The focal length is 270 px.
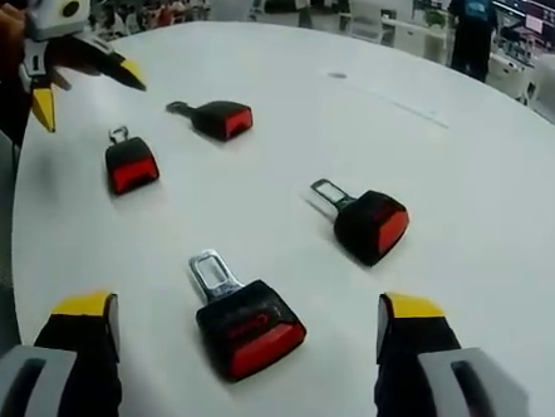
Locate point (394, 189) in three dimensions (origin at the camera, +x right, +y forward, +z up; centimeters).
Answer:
(12.3, 25.7, 1.8)

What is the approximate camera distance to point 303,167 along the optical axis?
10.95 inches

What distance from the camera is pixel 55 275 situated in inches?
6.36

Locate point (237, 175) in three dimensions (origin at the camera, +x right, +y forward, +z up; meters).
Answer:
(-0.040, 0.266, 0.034)

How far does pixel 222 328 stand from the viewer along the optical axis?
0.435 feet

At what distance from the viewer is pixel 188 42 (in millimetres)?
912

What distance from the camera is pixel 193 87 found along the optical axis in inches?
18.48

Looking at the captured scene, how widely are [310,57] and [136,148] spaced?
0.60 metres

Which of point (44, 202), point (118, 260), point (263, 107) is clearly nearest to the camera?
point (118, 260)

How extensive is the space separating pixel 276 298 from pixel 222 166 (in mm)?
171

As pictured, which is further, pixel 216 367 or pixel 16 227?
pixel 16 227

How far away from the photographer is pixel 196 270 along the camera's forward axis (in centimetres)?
18.3

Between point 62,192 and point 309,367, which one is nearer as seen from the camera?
point 309,367

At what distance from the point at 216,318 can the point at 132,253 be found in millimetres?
101

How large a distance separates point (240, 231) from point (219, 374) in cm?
11.5

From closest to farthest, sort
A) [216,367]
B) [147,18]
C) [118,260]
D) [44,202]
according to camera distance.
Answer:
[216,367], [118,260], [44,202], [147,18]

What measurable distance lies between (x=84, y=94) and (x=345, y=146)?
63.6 cm

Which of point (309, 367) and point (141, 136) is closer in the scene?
point (309, 367)

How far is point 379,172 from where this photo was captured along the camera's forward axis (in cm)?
27.6

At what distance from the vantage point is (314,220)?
0.23 m

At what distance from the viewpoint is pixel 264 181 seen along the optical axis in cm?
25.9

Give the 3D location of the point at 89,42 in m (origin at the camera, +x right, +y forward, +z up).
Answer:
(-0.216, 0.209, 0.196)

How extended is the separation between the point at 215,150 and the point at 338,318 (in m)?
0.23
